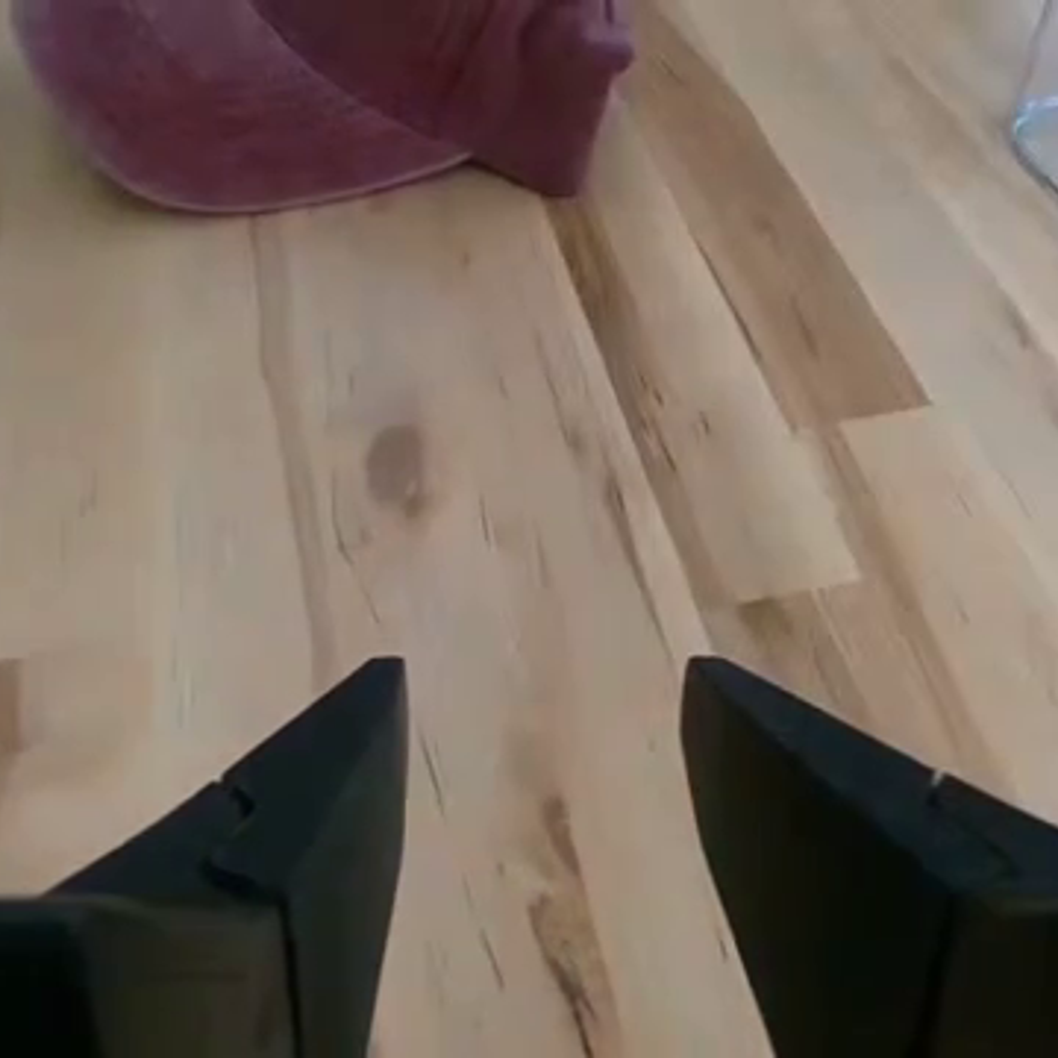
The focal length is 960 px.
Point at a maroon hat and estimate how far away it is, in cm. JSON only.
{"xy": [248, 104], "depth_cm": 30.9}
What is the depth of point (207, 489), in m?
0.259
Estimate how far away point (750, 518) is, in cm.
25.1
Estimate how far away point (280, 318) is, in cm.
29.4
